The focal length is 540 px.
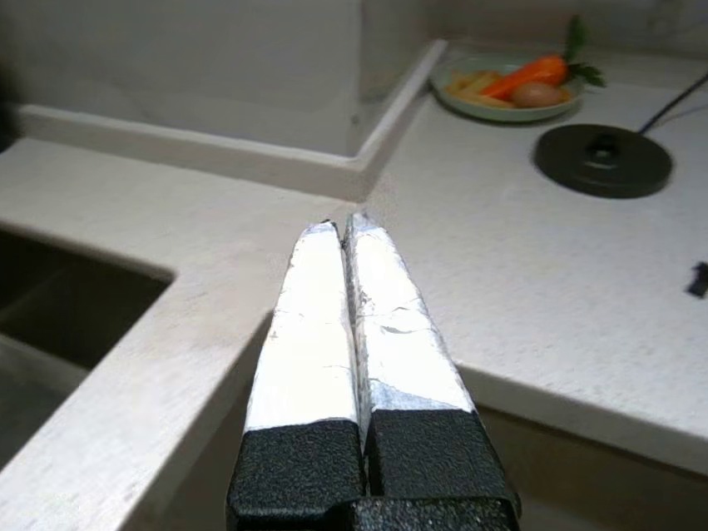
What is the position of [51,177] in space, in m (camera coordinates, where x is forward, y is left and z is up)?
(0.604, 0.360, 0.105)

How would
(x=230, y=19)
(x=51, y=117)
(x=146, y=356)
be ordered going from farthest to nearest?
(x=51, y=117), (x=230, y=19), (x=146, y=356)

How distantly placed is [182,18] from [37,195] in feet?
0.843

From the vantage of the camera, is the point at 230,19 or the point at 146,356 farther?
the point at 230,19

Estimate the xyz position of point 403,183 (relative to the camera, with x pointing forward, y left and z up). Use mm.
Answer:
(589, -52, 88)

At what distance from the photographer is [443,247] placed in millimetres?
506

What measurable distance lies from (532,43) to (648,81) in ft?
0.549

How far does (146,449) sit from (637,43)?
0.781 m

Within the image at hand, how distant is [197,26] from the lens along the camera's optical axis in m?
0.537

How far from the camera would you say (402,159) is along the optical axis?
629mm

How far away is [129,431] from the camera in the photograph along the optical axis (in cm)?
35.1

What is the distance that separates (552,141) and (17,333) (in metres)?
0.700

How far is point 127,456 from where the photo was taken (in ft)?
1.106

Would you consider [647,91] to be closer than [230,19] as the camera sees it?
No

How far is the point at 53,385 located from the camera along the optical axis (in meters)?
0.623

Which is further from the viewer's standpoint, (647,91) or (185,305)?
(647,91)

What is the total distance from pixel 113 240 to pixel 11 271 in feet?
0.579

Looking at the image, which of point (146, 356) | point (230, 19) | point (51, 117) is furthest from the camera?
point (51, 117)

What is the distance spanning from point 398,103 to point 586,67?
0.274 metres

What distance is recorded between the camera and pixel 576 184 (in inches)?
22.80

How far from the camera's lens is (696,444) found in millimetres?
369

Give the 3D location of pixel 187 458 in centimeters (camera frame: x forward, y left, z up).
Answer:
(35.9, 11.4, -13.3)

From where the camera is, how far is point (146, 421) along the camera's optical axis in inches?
14.07
